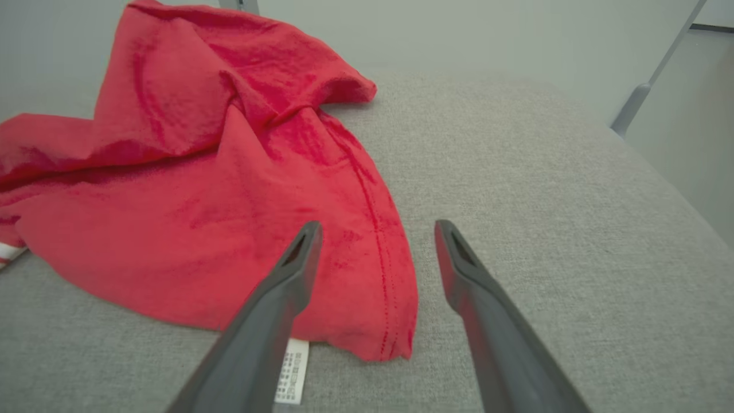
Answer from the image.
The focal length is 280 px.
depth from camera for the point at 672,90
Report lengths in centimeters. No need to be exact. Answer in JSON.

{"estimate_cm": 69}

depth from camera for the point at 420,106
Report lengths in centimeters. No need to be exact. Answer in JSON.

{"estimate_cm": 31}

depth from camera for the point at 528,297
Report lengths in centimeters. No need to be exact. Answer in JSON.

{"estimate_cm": 16}

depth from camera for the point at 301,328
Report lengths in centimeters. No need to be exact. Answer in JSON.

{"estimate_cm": 14}

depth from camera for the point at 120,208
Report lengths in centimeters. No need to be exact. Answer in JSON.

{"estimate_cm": 19}

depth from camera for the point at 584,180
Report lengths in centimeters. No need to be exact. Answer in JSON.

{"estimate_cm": 23}

